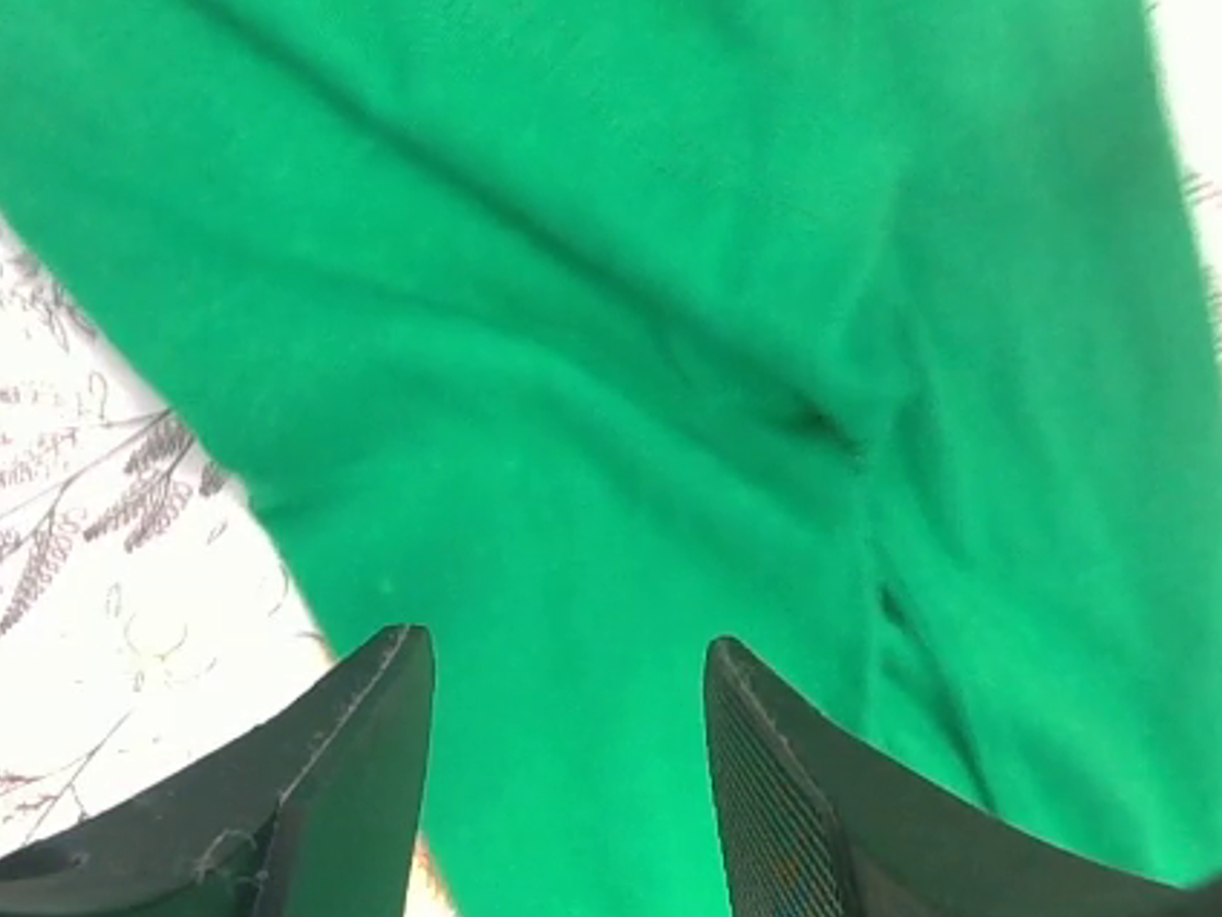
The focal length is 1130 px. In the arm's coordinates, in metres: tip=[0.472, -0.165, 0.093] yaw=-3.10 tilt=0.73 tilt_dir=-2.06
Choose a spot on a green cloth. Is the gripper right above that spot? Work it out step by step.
Green cloth: at (644, 232)
Spot straight below the gripper: (406, 521)
Gap right in the picture ≈ 0.048 m
Gap up in the picture ≈ 0.053 m
Picture right, in the arm's axes = (cos(yaw), sin(yaw)) = (cos(-3.10), sin(-3.10)) = (-0.999, -0.042)
Picture up, in the arm's axes = (-sin(yaw), cos(yaw)) = (0.042, -0.999)
Move = gap right * picture right + gap up * picture up = 0.048 * (-0.999, -0.042) + 0.053 * (0.042, -0.999) = (-0.046, -0.055) m
Goal = tip + move = (0.472, -0.165) + (-0.046, -0.055) = (0.426, -0.220) m
Distance to move = sqrt((-0.046)^2 + (-0.055)^2) = 0.072 m
Lined up (within 0.02 m)? 0.072 >= 0.02, so no
